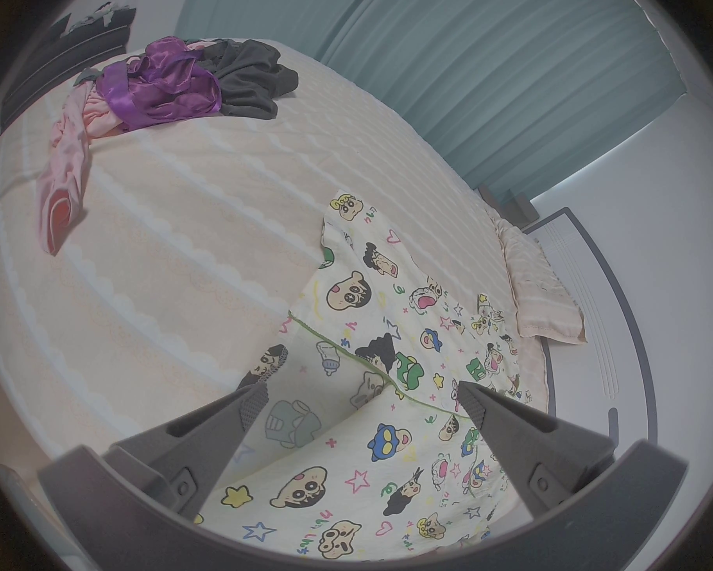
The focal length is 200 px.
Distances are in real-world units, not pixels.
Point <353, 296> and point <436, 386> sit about 16.4 centimeters from each other.
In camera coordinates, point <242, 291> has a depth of 16.8 centimeters.
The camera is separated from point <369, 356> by 19.6 centimeters.
